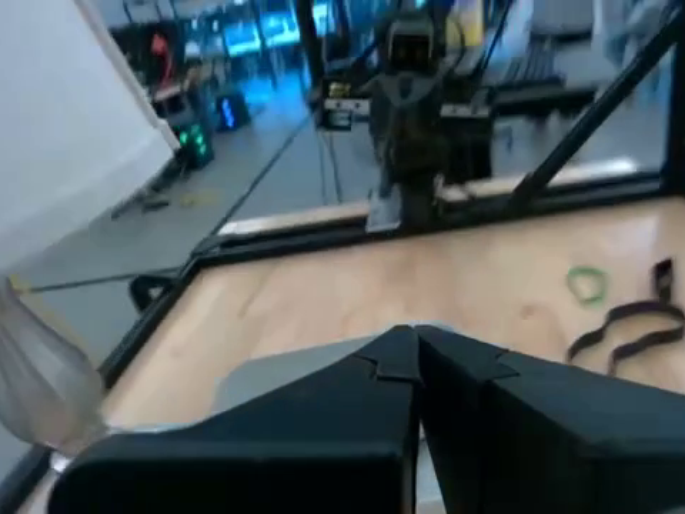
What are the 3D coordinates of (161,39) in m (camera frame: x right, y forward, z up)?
(-1.590, 4.165, 1.925)

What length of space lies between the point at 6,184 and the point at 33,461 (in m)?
0.364

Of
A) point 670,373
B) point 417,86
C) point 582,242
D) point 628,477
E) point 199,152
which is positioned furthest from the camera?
point 199,152

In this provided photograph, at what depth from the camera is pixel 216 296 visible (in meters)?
0.666

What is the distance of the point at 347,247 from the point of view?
70.6 centimetres

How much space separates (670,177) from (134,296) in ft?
2.560

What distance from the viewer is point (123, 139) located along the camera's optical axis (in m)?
0.231

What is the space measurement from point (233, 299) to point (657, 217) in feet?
1.887

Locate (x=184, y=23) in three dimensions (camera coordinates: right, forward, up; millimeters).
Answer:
(-1390, 4161, 2066)

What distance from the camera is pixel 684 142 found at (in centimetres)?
58.0

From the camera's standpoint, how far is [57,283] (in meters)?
3.010

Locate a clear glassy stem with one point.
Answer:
(29, 379)

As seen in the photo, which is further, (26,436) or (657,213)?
(657,213)

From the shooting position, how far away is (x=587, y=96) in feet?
3.223

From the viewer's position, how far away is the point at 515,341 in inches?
17.38

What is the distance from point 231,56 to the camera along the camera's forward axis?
4318mm

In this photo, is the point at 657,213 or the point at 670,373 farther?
the point at 657,213

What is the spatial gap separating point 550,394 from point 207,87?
15.682ft
